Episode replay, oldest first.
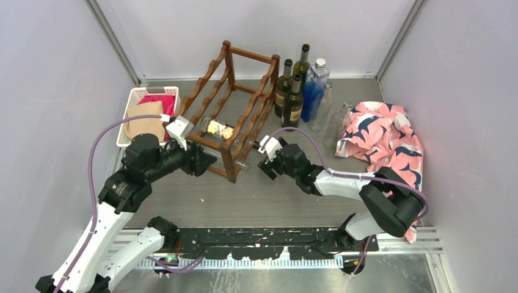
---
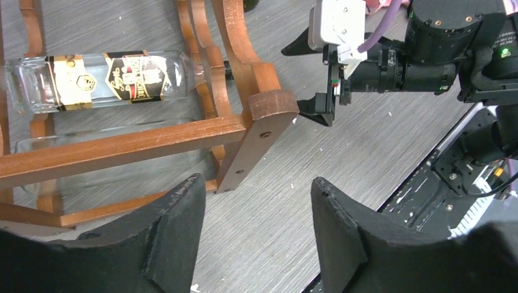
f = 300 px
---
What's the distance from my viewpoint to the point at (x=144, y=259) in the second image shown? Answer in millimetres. 73 mm
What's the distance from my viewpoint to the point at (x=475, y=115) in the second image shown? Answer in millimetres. 560 mm
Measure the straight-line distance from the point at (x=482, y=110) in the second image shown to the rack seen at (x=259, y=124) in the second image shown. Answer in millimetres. 587 mm
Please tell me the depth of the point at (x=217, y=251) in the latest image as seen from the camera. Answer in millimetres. 389 mm
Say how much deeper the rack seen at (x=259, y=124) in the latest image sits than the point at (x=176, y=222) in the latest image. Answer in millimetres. 78 mm
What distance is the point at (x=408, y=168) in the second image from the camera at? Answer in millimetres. 496 mm
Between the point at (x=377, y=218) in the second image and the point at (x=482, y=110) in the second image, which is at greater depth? The point at (x=482, y=110) in the second image
